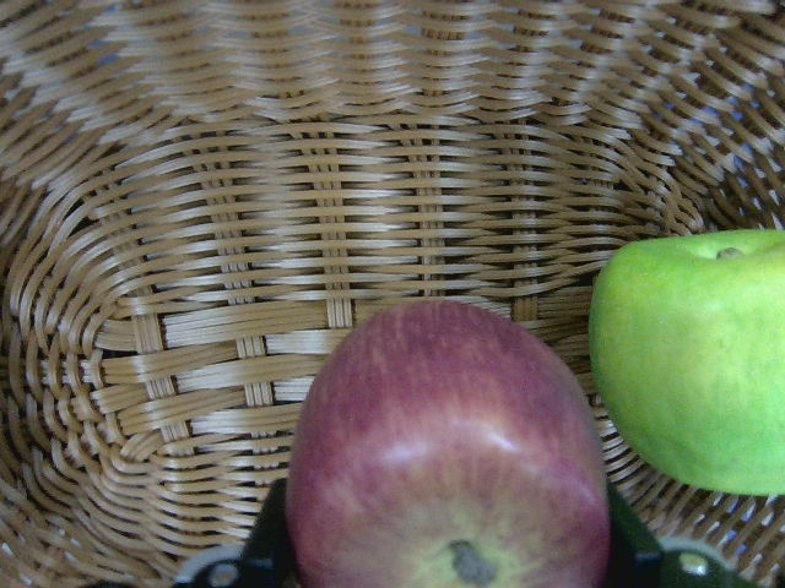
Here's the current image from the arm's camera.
Is the separation between the green apple located at <688, 312> and the tool tip below 0.07 metres? True or false? False.
How far is the red apple located at <445, 468> from where the picture was taken? Round it. 0.11 metres.
